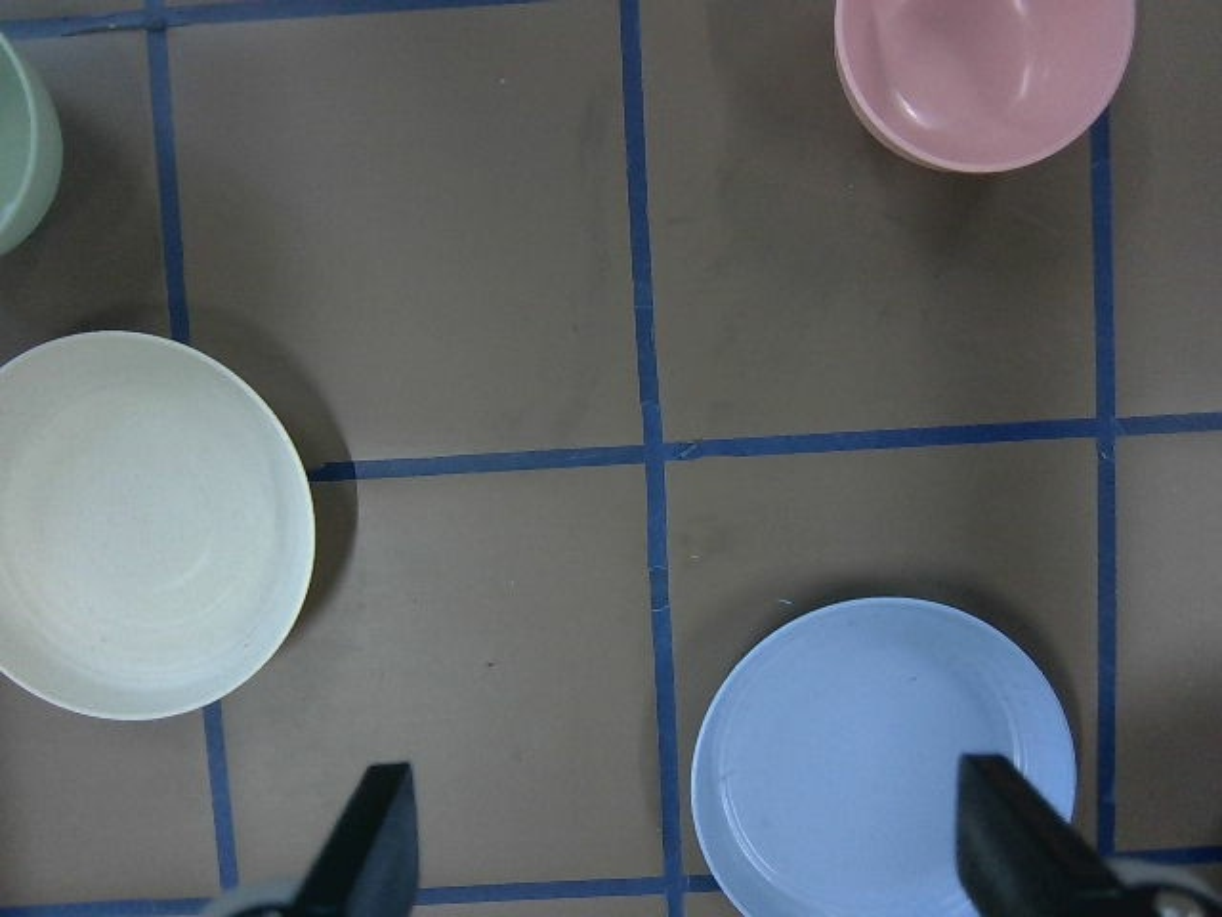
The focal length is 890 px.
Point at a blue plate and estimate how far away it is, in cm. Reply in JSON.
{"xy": [837, 730], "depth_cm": 47.6}
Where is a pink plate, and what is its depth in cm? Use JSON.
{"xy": [965, 85], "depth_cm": 44.5}
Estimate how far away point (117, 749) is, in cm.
48.5
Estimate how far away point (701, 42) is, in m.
0.452
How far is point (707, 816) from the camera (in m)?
0.465
